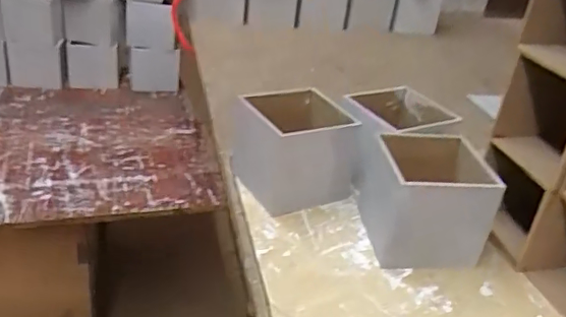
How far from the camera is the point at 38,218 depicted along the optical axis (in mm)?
950

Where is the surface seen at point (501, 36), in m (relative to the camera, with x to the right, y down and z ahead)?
(0.583, -0.328, 1.511)

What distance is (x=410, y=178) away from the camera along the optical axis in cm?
57.2

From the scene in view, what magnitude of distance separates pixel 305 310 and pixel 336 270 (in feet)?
0.240

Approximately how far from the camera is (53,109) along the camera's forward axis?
129.0 centimetres

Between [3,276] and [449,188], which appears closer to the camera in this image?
[449,188]

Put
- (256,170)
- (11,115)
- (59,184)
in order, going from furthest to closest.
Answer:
(11,115) > (59,184) > (256,170)

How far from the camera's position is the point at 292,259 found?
61.3 cm

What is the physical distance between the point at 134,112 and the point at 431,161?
84.2 cm

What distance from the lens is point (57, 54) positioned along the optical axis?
1373 millimetres

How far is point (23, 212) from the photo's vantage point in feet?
3.094

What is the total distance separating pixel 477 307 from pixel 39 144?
2.967ft

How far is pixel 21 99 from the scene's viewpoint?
128.4cm

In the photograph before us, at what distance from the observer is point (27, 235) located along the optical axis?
39.98 inches

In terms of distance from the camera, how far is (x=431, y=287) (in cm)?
59.5

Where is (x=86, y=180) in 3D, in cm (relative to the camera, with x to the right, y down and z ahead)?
(-36.3, 4.0, 104.3)

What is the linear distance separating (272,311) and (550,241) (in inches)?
12.41

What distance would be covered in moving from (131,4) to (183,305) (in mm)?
694

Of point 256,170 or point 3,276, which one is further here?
point 3,276

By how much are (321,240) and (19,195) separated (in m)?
0.593

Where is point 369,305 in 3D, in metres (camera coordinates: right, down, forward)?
(0.085, 0.145, 0.559)

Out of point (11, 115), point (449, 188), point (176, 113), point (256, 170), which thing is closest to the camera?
point (449, 188)

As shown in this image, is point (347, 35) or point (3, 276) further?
point (347, 35)
